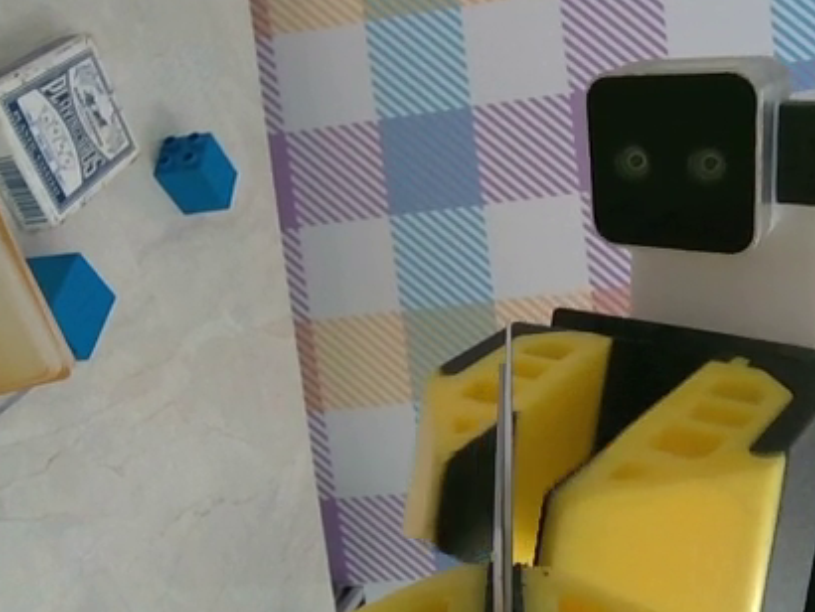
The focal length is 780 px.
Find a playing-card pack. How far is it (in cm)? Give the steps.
Position in the image: (50, 124)
Edge pixels: (16, 63), (83, 201)
Span in the image = √((83 - 16)² + (201 - 63)²) = 153 px
Real span ≈ 6.6 cm
Depth = focal length × real span / span in the image = 780 × 6.6 / 153 = 33.6 cm
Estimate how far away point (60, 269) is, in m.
0.346
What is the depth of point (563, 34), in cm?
68.9
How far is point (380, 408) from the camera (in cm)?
74.7
